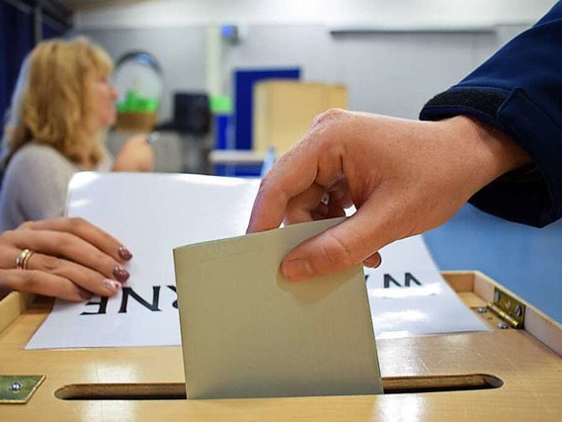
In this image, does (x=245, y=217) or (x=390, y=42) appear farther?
(x=390, y=42)

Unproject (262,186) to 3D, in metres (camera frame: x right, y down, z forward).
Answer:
(-0.02, -0.02, 0.46)

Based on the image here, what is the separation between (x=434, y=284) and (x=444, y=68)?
547 cm

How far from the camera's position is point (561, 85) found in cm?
49

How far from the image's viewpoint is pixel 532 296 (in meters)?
2.54

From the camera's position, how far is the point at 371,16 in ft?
19.9

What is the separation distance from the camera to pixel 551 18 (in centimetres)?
54

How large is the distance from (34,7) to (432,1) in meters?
4.04

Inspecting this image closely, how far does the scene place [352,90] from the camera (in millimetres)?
5777

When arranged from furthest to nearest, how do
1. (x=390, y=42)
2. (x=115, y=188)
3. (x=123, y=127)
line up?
1. (x=390, y=42)
2. (x=123, y=127)
3. (x=115, y=188)

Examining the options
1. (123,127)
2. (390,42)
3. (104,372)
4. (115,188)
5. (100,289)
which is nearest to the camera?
(104,372)

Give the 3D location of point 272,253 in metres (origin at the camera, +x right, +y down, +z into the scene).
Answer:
(-0.01, 0.03, 0.42)

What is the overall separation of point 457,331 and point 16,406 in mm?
387

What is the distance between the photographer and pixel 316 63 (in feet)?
19.7

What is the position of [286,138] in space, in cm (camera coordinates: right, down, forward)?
(3, -37, 294)

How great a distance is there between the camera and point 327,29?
19.7ft

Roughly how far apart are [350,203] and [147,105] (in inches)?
193

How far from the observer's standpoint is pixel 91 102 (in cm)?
182

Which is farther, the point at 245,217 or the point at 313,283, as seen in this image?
the point at 245,217

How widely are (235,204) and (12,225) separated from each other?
1.07 metres

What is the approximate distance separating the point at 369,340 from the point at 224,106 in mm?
5659

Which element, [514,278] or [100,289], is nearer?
[100,289]

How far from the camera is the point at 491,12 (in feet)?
19.0
